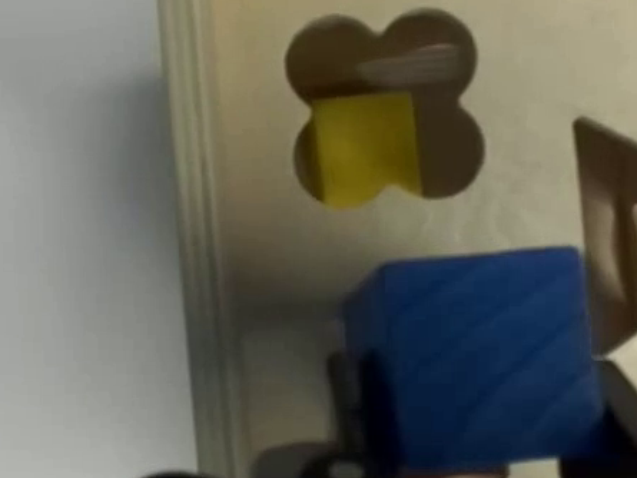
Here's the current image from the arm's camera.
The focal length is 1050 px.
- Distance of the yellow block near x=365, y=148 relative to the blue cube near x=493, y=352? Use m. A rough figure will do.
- The distance is about 0.07 m.
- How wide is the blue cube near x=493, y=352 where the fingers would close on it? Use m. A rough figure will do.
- Close to 0.03 m.
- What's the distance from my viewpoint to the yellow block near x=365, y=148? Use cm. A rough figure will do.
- Estimated at 21 cm.
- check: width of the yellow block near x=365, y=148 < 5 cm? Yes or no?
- Yes
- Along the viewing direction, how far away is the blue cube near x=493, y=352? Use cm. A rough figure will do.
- 15 cm from the camera.
